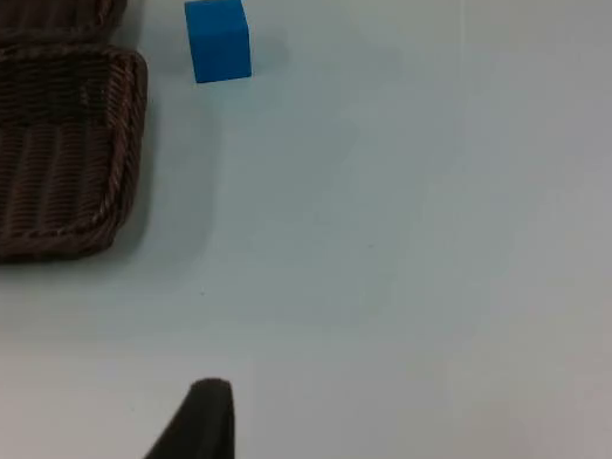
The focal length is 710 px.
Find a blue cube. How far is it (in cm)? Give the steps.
Pixel: (218, 39)
Endpoints: (189, 43), (250, 35)
Span in the image = √((250 − 189)² + (43 − 35)²) = 62 px
Real span ≈ 5.0 cm
Distance = focal length × real span ÷ span in the image = 710 × 5.0 ÷ 62 = 57.3 cm
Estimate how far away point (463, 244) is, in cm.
49.3
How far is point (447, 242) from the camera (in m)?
0.493
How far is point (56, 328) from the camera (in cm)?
45.9
